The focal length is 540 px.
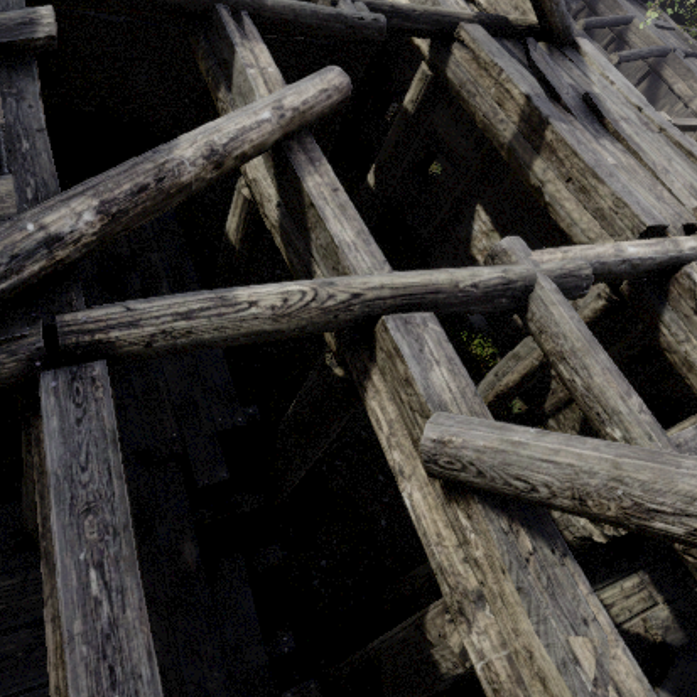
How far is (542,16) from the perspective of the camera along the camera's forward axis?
28.8 ft

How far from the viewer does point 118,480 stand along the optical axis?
2862mm

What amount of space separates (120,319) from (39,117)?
226cm

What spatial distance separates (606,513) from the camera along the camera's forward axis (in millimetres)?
3077

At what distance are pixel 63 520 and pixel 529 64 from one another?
850cm

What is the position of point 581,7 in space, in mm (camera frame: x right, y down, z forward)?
(9952, -14896, 24249)

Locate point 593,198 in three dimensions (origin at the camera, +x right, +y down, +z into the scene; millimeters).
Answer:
(2970, -1880, 7012)

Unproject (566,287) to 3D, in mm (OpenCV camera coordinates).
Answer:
(2025, -595, 5393)

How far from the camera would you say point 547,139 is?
24.2ft

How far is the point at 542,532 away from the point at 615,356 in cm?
720

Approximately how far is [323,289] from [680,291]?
4.45m

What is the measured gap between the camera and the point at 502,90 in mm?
7876

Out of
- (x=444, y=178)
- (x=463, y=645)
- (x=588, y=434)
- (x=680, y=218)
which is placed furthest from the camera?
(x=444, y=178)

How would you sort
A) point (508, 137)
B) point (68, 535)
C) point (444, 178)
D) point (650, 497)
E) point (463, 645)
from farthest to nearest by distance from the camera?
point (444, 178)
point (508, 137)
point (463, 645)
point (650, 497)
point (68, 535)

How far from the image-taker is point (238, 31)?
595cm

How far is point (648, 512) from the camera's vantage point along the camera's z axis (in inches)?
116

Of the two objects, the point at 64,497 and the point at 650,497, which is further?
the point at 650,497

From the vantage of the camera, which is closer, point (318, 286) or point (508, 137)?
point (318, 286)

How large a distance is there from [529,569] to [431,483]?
820 mm

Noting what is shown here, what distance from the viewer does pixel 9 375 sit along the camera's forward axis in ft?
9.97

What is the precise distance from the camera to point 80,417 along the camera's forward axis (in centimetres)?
294

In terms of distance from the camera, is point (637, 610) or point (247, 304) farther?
point (637, 610)

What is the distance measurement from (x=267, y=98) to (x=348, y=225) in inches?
55.7
